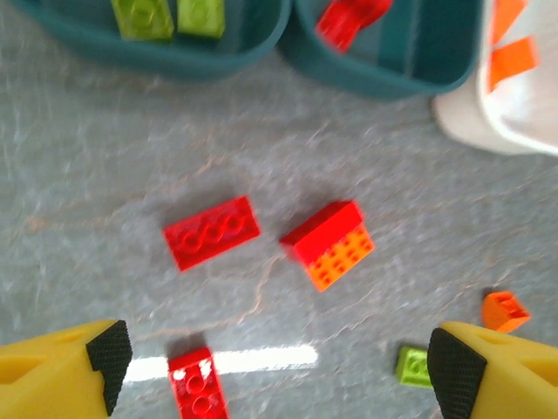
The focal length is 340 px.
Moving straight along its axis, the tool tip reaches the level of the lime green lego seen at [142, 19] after 0.184 m.
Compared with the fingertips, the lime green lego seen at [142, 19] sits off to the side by 0.091 m left.
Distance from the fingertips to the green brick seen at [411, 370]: 0.282 m.
